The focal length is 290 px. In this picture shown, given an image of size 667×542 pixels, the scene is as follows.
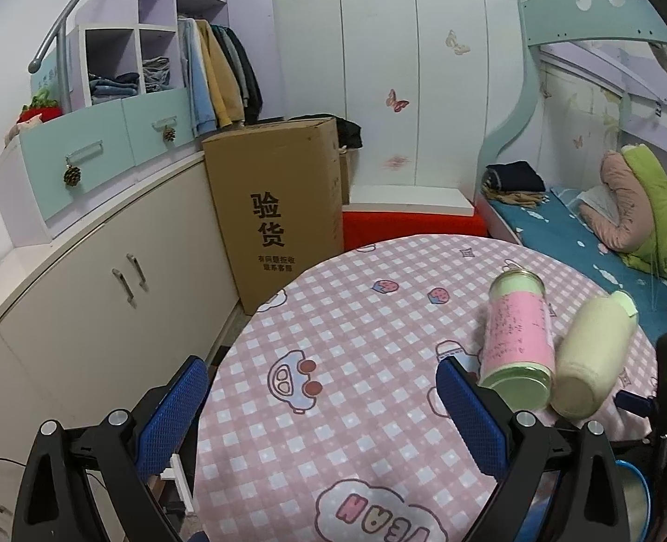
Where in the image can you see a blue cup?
(631, 501)

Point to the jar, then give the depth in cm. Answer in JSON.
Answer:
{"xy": [517, 338], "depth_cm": 18.3}

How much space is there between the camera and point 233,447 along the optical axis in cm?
18.5

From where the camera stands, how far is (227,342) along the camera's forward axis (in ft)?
3.870

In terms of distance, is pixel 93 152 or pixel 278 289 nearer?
pixel 93 152

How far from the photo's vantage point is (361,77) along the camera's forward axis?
126.3 cm

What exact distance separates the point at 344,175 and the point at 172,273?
0.864m

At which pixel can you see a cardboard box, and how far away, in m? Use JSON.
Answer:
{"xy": [273, 208], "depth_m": 0.993}

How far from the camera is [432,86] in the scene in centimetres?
123.3

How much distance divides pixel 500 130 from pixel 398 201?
76.9 centimetres

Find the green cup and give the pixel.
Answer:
[591,354]

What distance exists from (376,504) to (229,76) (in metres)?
1.364

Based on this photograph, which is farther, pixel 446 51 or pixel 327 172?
pixel 446 51

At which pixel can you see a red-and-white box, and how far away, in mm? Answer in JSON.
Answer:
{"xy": [411, 214], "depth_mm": 1317}

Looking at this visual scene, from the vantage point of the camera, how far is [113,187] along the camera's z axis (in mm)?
636

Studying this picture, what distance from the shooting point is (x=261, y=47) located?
1.132 m

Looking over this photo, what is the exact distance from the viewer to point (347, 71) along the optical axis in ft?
4.093

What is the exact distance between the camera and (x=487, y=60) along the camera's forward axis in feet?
3.499

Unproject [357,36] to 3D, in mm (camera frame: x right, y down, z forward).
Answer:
(142, -1221, 1121)

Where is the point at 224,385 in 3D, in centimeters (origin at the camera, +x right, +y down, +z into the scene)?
(-10.0, 10.5, 23.7)

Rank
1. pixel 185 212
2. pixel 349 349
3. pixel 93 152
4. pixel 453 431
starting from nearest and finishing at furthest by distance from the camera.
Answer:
pixel 453 431 → pixel 349 349 → pixel 93 152 → pixel 185 212

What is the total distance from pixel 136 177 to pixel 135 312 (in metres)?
0.433
